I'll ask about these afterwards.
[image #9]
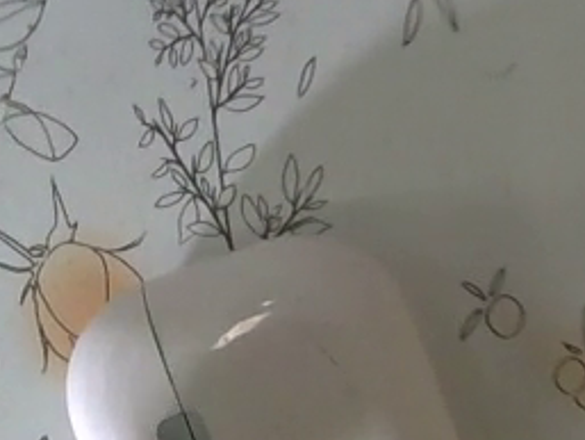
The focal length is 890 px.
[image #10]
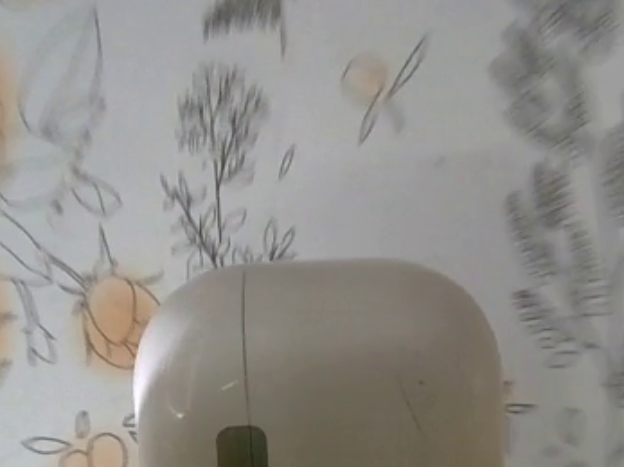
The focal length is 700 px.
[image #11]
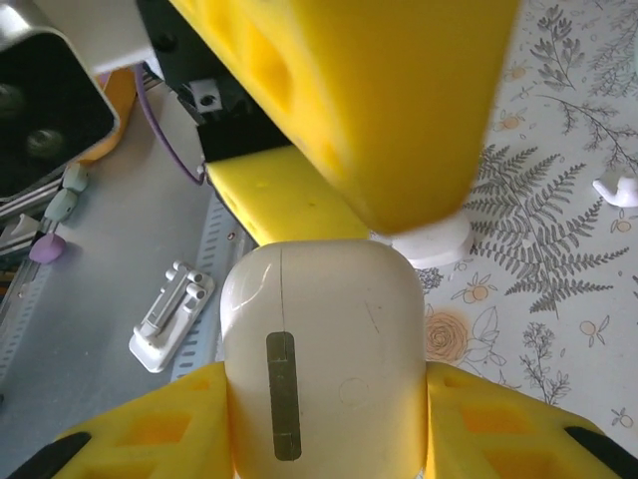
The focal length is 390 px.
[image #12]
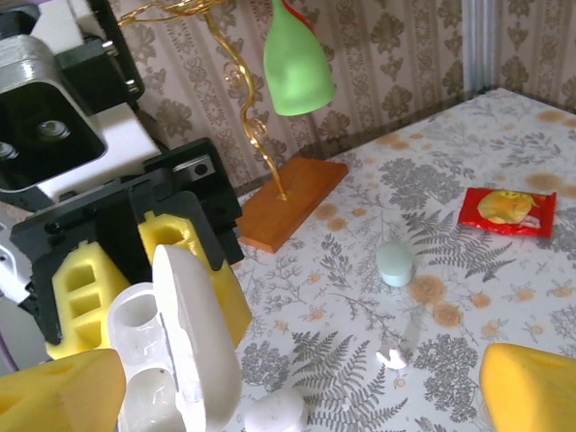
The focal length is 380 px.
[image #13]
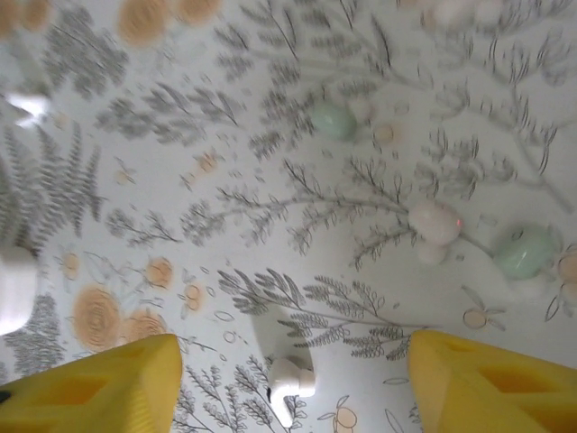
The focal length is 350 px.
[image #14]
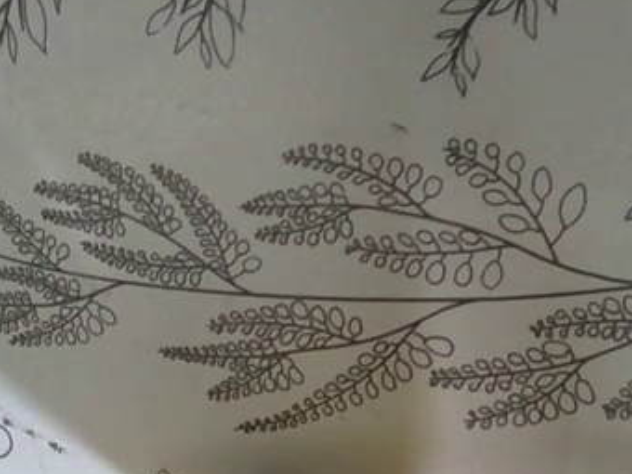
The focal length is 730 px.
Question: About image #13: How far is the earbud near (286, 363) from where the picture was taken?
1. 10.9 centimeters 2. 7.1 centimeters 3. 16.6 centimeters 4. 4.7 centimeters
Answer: 3

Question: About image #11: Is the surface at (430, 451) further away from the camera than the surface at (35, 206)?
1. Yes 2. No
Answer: 2

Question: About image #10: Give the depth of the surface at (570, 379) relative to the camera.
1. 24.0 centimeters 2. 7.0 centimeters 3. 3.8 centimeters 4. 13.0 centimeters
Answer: 4

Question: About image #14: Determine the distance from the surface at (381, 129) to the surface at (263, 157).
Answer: 1.4 centimeters

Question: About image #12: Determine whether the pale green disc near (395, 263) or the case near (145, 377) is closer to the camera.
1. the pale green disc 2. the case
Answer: 2

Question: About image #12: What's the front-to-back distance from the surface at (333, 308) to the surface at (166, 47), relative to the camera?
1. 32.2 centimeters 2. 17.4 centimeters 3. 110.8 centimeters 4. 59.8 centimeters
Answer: 2

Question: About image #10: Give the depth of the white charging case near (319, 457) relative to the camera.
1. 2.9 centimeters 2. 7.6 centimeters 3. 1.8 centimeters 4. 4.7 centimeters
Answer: 2

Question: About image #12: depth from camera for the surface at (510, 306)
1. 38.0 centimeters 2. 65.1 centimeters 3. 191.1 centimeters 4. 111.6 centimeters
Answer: 1

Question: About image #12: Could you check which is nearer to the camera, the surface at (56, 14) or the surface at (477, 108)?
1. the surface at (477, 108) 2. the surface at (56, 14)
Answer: 2

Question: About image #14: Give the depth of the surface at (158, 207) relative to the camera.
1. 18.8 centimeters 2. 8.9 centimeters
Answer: 2

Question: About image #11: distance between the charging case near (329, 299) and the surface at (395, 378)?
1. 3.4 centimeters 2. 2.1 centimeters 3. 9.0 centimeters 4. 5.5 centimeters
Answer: 2

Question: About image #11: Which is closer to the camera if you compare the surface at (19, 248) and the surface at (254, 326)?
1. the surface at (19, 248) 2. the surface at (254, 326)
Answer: 2

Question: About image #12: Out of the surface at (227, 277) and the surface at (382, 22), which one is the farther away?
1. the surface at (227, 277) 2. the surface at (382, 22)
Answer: 2

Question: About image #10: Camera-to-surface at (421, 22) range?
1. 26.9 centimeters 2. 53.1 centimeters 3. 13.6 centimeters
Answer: 3

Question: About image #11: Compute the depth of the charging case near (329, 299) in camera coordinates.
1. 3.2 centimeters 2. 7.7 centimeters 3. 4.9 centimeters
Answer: 2

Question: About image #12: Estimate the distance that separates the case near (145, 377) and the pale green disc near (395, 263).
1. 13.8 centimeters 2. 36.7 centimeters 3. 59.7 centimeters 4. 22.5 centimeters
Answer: 2

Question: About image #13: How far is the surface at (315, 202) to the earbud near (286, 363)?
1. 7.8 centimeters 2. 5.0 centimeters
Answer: 1

